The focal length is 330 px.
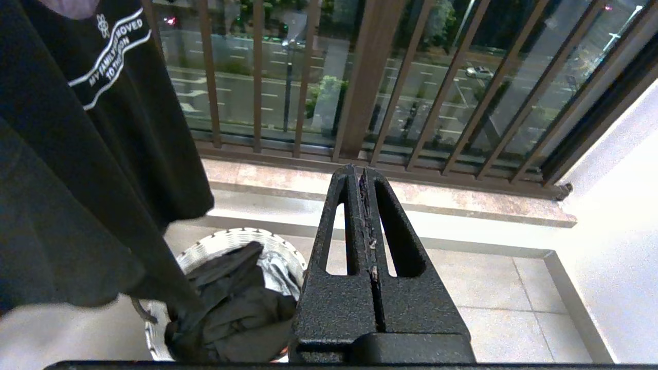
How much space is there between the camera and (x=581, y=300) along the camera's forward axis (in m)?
1.213

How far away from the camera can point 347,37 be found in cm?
86.5

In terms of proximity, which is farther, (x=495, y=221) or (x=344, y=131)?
(x=495, y=221)

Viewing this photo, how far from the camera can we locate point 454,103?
98.6cm

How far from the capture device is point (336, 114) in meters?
1.054

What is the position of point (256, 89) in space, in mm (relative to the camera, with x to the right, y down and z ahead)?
(-212, -269, 939)

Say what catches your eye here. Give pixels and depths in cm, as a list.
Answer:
- round white laundry basket (231, 239): 87.3 cm

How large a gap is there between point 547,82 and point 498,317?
0.811 meters

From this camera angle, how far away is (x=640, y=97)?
3.190 feet

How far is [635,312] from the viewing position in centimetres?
103.3

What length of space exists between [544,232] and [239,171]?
1.170m

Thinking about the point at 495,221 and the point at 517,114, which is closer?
the point at 517,114

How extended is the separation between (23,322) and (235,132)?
81.0cm

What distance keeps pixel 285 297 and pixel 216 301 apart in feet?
0.516

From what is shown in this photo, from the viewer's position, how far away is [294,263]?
86.0cm

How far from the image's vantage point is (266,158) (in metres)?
1.093

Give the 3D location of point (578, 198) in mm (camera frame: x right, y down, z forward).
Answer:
(872, 48, 1161)

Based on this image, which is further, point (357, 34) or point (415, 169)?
point (415, 169)
